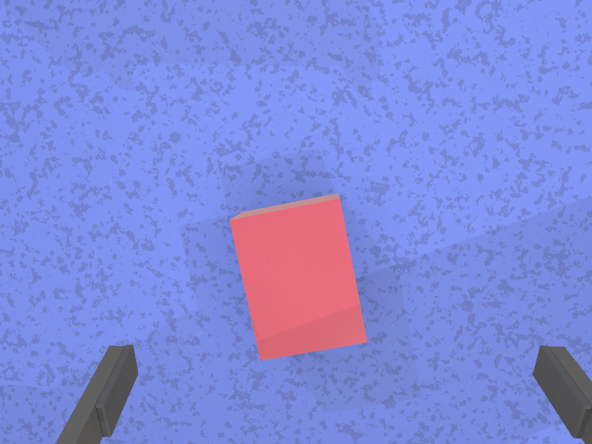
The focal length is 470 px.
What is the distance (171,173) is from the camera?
0.836 ft

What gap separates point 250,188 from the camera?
25.3 cm

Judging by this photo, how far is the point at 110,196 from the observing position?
25.8 centimetres

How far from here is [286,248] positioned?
0.22m

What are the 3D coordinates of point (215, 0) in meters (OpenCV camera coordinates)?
(-0.041, -0.113, 0.242)

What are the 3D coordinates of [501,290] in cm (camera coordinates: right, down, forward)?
(11.0, 3.7, 25.3)

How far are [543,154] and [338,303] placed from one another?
0.13 m

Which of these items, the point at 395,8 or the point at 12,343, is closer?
the point at 395,8

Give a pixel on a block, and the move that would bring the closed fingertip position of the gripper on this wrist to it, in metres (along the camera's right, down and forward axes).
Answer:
(299, 277), offset (-0.009, -0.010, 0.099)

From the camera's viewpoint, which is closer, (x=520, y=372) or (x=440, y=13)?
(x=440, y=13)

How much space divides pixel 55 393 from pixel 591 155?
0.32m

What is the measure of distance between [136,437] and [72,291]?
0.302 feet

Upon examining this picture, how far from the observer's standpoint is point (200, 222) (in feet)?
0.84

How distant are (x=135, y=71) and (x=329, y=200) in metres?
0.13

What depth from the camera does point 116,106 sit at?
0.25 metres

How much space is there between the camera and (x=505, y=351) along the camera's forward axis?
257mm

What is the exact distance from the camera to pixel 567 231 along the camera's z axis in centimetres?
24.7

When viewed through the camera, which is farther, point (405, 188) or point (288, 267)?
point (405, 188)
